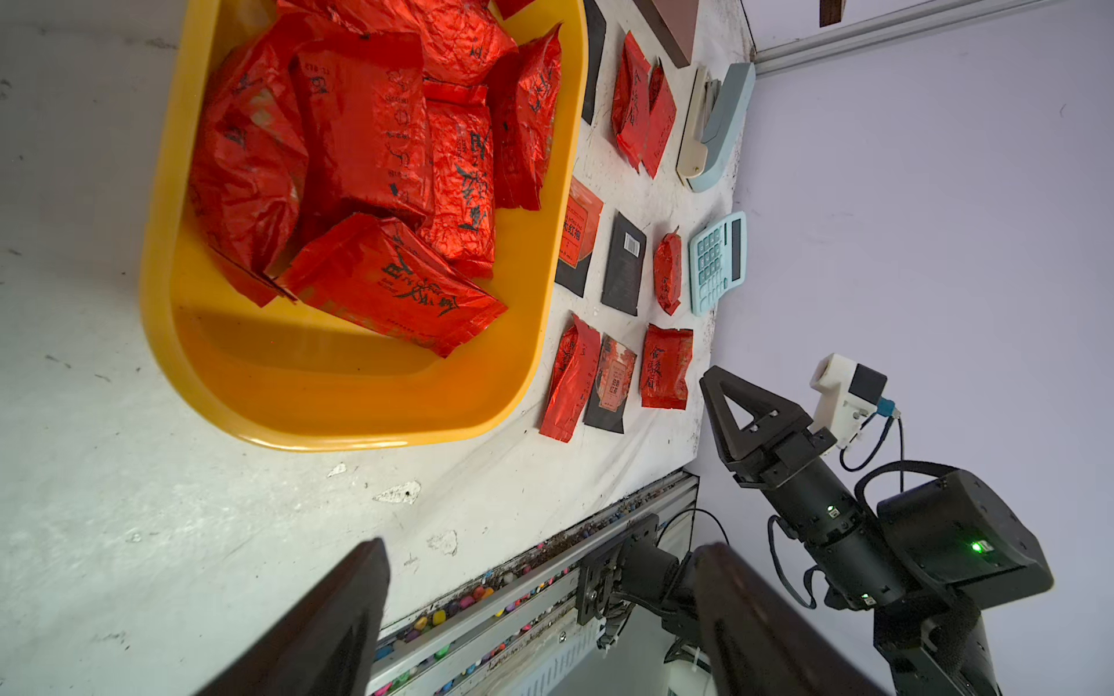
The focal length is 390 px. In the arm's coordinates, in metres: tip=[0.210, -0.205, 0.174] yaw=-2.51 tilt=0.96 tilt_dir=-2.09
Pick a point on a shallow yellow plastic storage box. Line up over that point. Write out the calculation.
Shallow yellow plastic storage box: pixel (292, 378)
Where the gripper would land: (292, 427)
Offset right in the image ≈ -0.001 m
Offset up in the image ≈ 0.024 m
Image right, in the arm's axes = (cos(yaw), sin(yaw)) = (cos(-2.51), sin(-2.51)) = (-0.807, -0.590)
Image up, in the arm's axes = (-sin(yaw), cos(yaw)) = (0.590, -0.807)
Move = offset right * image right + offset up * image up = -0.001 * (-0.807, -0.590) + 0.024 * (0.590, -0.807) = (0.015, -0.019) m
Target = tip + move = (0.210, -0.205) + (0.015, -0.019) = (0.225, -0.224) m
Distance to move = sqrt(0.015^2 + (-0.019)^2) = 0.024 m
Lined up to begin with (within 0.02 m)? 0.024 >= 0.02, so no
